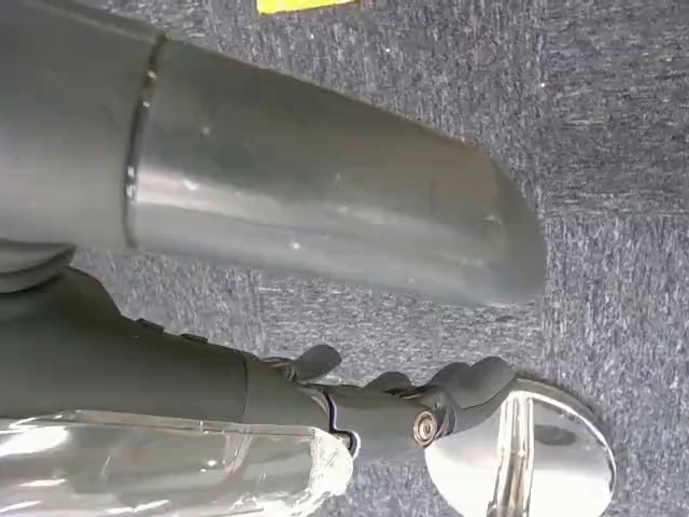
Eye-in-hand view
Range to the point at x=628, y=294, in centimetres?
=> 58.3 cm.
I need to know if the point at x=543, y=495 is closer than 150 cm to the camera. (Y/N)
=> Y.
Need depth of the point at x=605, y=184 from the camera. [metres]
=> 0.547 m.
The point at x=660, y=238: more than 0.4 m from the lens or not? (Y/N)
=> Y.
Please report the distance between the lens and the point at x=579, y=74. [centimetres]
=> 51.7 cm.
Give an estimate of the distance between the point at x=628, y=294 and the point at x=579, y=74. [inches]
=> 11.4 in.
